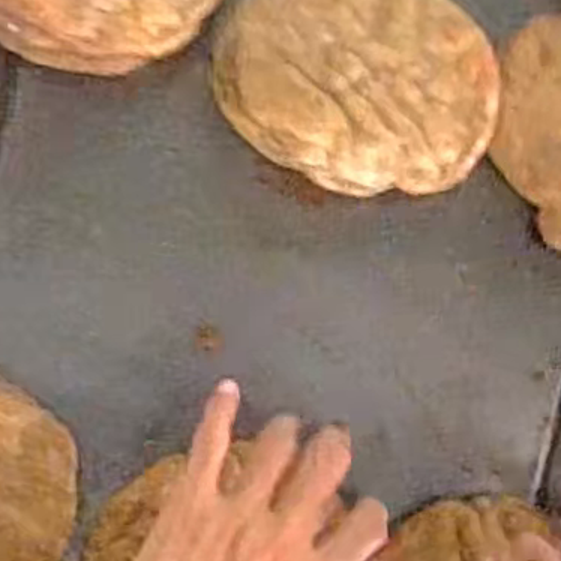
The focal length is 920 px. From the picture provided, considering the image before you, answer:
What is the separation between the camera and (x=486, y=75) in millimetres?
420

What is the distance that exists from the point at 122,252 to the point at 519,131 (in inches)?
7.50

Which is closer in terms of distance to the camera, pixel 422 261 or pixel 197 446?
pixel 197 446

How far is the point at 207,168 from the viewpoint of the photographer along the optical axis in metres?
0.430

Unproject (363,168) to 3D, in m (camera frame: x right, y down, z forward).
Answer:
(0.036, -0.047, 0.403)

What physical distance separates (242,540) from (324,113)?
183 millimetres

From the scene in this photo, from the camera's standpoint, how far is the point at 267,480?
1.169ft

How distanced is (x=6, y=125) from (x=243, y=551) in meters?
0.215

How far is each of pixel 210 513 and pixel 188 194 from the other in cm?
15.3

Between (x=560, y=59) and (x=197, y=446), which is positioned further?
(x=560, y=59)

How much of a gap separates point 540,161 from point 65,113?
21.6 centimetres

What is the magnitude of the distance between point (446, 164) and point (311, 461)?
5.72 inches

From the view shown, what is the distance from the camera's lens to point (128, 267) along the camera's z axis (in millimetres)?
419

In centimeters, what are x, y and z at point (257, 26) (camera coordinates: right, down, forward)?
(-1.0, -10.6, 41.1)

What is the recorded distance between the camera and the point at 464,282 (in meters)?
0.437

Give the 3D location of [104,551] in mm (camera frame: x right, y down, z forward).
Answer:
(-77, 118, 392)

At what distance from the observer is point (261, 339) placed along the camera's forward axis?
42.4cm

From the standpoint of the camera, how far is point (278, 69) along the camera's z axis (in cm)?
40.7

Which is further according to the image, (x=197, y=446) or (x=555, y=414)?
(x=555, y=414)

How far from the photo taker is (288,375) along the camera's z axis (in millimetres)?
424

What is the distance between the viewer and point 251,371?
0.422 m
